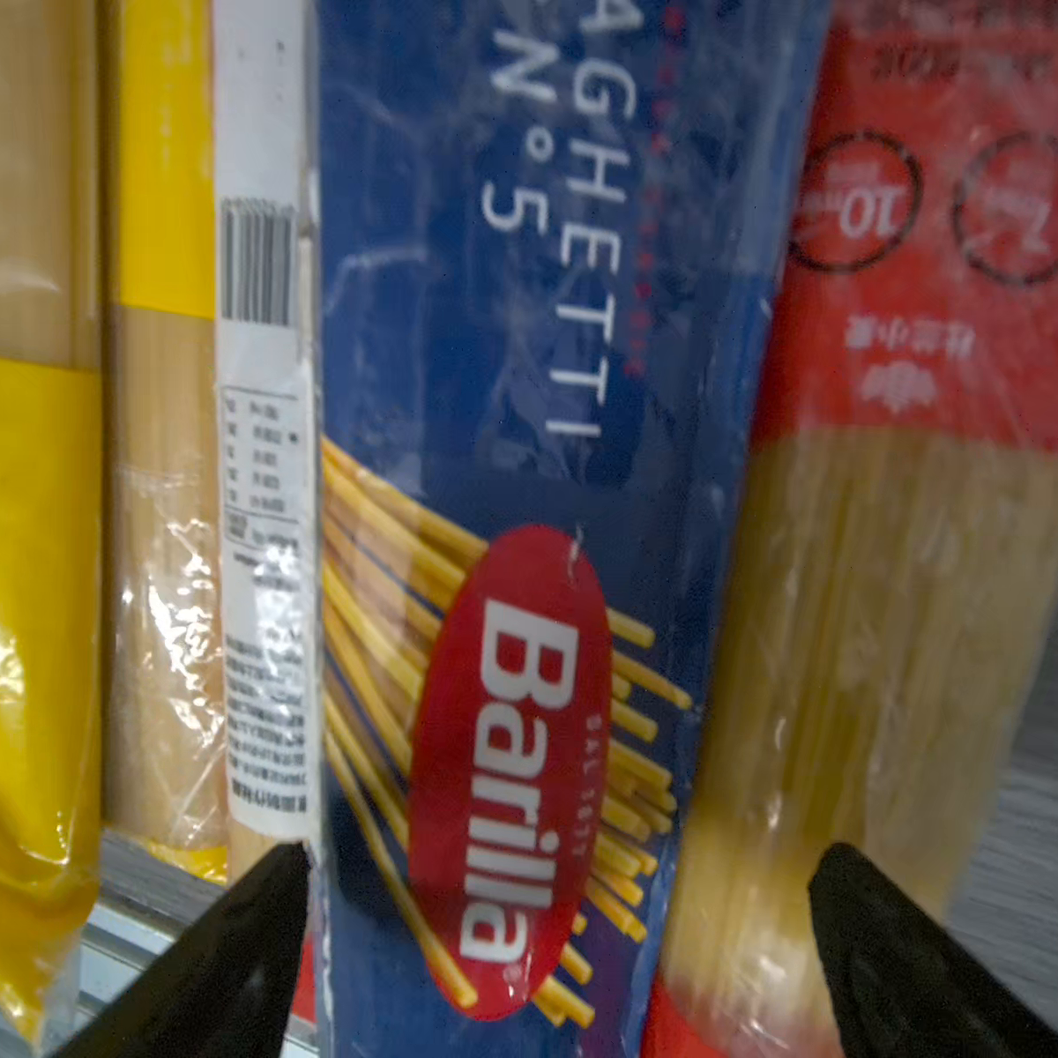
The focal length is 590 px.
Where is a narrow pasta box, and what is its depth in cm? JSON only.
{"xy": [563, 148], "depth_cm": 7.6}
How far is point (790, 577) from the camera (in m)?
0.104
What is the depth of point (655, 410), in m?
0.088
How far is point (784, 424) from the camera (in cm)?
10.2
